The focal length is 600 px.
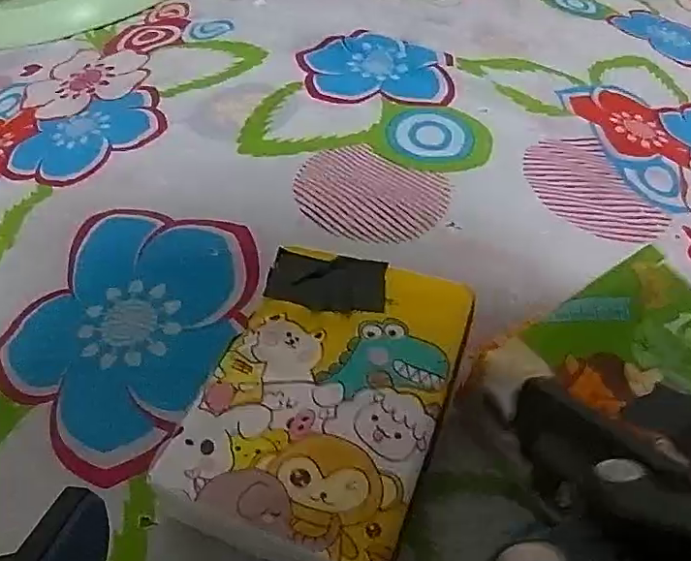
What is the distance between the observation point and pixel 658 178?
0.713ft

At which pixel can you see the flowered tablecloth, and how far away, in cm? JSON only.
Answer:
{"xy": [372, 139], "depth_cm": 22.8}

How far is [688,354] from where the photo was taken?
0.130 m

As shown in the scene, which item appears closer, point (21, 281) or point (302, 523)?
point (302, 523)

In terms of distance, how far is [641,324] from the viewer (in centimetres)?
13.7

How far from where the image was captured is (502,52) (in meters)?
0.289

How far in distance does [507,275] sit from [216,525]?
114 millimetres

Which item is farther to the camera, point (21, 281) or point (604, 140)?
point (604, 140)

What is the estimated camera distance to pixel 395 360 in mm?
128

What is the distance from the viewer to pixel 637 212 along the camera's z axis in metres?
0.201

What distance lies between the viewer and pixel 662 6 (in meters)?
0.383

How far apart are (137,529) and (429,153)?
6.52 inches

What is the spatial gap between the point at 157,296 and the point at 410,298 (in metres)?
0.078

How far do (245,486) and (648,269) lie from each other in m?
0.117

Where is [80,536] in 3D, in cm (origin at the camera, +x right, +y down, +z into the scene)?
(-4.7, 4.5, 9.2)

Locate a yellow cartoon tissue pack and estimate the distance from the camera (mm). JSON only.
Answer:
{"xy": [324, 420], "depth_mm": 118}

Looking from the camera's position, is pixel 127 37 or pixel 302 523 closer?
pixel 302 523

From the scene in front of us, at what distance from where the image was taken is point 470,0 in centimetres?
34.5

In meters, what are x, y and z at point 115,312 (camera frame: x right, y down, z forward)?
(-0.068, 0.009, 0.168)
